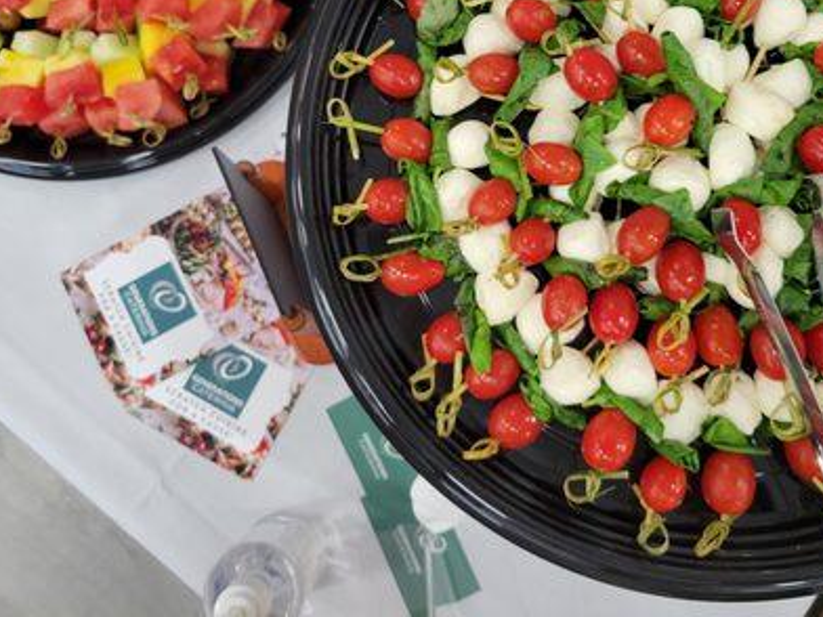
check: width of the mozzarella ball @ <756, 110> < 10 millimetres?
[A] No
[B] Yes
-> A
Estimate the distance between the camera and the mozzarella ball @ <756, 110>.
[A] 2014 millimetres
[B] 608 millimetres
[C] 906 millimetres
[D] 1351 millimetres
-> B
